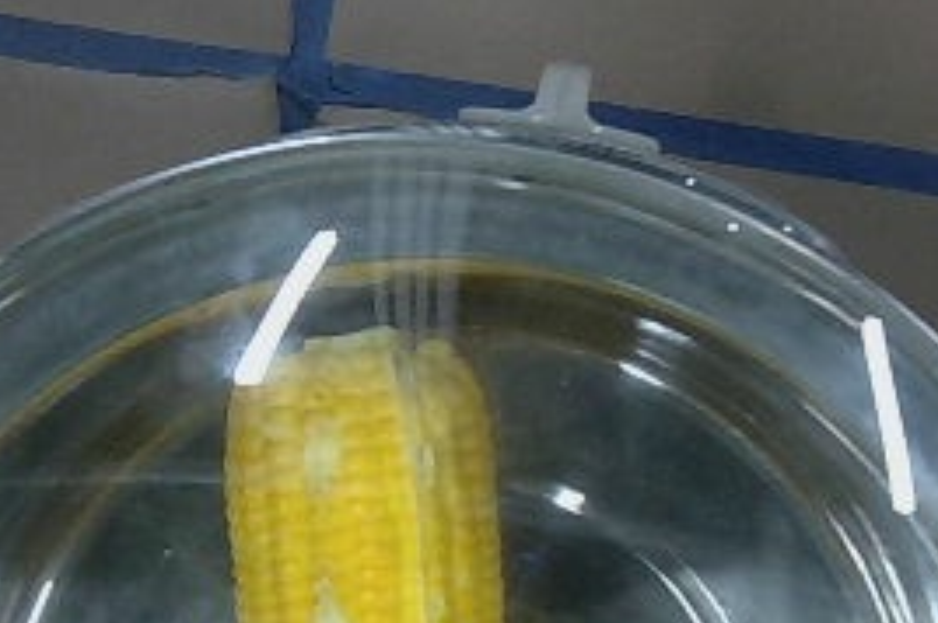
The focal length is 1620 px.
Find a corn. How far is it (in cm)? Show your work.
Pixel: (365, 554)
Edge pixels: (233, 539), (495, 522)
Size in pixels = sqrt((495 - 233)**2 + (539 - 522)**2) = 263 px
Actual size ~ 4.8 cm
Depth = focal length * actual size / size in pixels = 1620 * 4.8 / 263 = 29.6 cm
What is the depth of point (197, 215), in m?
0.255
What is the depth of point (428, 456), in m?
0.294
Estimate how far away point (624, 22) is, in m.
0.385
